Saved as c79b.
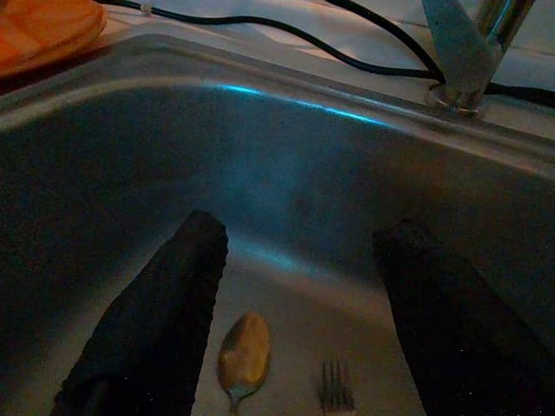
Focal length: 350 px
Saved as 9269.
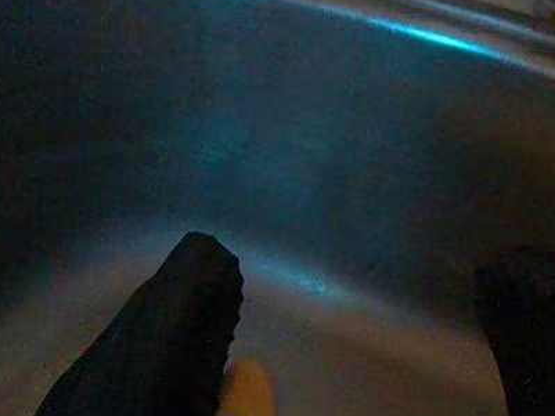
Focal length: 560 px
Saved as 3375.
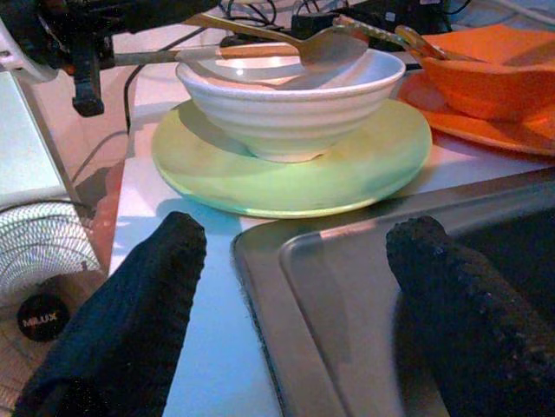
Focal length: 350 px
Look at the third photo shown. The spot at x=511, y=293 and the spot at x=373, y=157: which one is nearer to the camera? spot at x=511, y=293
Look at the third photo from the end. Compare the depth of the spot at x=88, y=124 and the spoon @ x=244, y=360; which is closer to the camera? spot at x=88, y=124
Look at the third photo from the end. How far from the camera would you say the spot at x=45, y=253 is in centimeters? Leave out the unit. 23.6
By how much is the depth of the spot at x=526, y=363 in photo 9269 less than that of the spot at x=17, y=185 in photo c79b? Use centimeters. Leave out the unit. 12.3
